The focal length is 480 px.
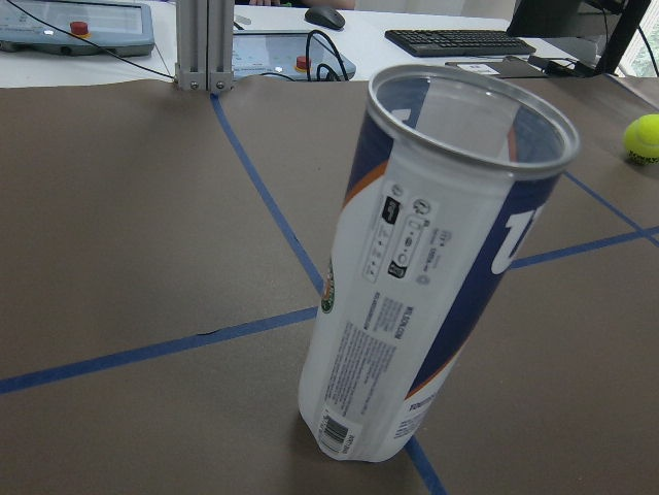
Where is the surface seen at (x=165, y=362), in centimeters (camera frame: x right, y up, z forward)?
(-10.7, -7.4, 31.2)

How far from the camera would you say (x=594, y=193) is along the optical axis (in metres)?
0.586

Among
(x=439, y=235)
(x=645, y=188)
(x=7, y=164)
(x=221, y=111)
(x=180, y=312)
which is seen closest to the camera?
(x=439, y=235)

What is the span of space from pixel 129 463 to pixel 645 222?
0.580 meters

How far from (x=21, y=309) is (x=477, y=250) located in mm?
307

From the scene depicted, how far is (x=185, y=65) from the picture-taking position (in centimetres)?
57.3

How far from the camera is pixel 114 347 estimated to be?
0.315m

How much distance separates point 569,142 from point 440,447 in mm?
211

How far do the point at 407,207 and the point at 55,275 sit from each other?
0.298 m

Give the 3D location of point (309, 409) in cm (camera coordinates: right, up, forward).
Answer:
(-1.1, -9.0, 26.9)

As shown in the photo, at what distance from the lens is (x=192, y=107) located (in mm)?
571

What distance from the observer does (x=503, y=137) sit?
0.640 ft

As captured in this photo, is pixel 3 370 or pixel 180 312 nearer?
pixel 3 370

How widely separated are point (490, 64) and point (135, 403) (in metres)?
0.987

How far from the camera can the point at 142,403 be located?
289mm

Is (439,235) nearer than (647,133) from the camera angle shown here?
Yes

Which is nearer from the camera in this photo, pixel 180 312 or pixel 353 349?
pixel 353 349

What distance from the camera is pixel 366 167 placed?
168 millimetres

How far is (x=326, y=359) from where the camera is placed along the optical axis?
0.233 metres

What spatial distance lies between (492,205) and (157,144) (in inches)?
16.92

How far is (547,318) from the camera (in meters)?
0.405

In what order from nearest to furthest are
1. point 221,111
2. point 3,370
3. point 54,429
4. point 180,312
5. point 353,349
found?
point 353,349 → point 54,429 → point 3,370 → point 180,312 → point 221,111

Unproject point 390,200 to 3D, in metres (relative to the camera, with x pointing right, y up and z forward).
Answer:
(0.021, 0.017, 0.162)
